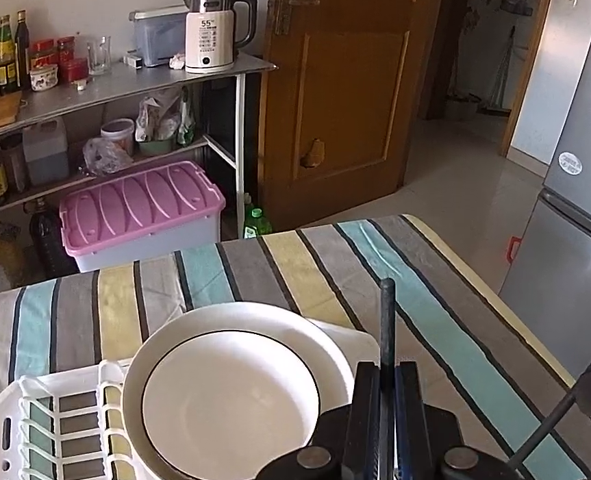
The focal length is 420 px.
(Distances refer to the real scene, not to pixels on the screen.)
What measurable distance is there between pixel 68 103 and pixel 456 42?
9.356 ft

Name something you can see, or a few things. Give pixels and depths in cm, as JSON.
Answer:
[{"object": "thin dark chopstick", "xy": [387, 326], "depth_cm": 13.6}]

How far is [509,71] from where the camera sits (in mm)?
3212

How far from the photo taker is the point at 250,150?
1.51 m

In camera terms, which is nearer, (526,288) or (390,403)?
(390,403)

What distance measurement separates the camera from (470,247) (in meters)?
1.74

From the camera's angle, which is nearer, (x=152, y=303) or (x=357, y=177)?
(x=152, y=303)

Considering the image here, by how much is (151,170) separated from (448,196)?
1.47 m

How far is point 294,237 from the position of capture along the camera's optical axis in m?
0.52

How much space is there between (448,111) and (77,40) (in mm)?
2835

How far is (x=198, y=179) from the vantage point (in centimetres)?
145.6

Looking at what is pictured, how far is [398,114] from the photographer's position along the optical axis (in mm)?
1779

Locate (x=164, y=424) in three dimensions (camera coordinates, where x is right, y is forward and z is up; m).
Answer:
(-0.089, 0.245, -0.114)

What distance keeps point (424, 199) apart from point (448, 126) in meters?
1.31

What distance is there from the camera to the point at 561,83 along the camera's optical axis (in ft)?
7.03

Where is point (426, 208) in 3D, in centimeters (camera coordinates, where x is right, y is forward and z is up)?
(63.3, 198.5, 15.8)

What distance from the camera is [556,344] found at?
912 millimetres

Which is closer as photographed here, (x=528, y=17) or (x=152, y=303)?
(x=152, y=303)
